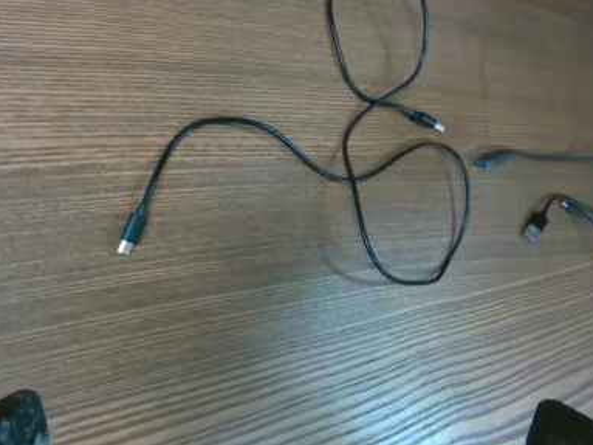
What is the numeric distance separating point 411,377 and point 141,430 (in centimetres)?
20.4

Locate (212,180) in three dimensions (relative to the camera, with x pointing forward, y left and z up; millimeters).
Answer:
(304, 50, 25)

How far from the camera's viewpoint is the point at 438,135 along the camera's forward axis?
1.359 ft

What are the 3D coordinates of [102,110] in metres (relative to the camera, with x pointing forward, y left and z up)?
(0.273, 0.105, 0.060)

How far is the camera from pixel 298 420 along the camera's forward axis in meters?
0.323

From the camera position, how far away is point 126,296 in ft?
0.890

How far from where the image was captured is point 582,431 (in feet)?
0.258

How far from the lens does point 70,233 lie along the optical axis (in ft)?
0.849

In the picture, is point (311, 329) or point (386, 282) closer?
point (311, 329)

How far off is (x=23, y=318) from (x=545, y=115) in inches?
19.02

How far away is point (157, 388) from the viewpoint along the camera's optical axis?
10.87 inches

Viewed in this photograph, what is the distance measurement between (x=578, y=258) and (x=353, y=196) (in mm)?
298

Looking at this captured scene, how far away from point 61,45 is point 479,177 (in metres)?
0.335

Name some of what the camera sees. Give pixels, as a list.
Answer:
- looped cable [398, 196]

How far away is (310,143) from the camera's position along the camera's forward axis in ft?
1.131

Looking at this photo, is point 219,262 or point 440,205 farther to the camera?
point 440,205

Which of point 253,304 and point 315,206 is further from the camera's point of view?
point 315,206

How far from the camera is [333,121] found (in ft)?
1.171
